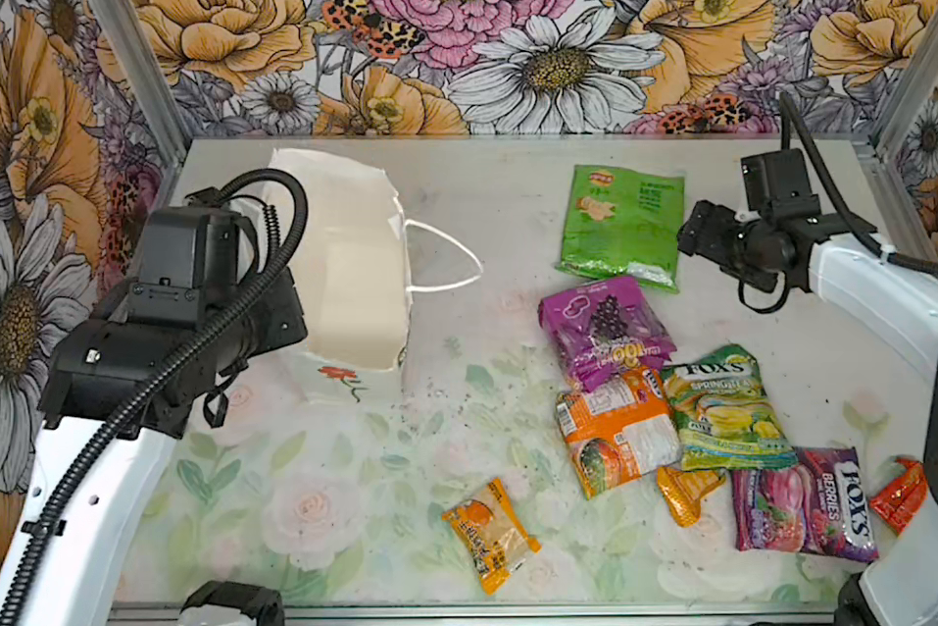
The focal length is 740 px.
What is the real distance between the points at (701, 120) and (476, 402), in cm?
62.6
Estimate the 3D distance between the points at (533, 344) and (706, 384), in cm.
22.4
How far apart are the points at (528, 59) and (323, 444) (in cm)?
62.5
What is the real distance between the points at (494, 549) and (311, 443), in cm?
25.6
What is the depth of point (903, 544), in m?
0.614
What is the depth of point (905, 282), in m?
0.586
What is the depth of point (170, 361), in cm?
43.6
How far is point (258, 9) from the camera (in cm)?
107.2
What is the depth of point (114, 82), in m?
1.077
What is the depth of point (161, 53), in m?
1.129
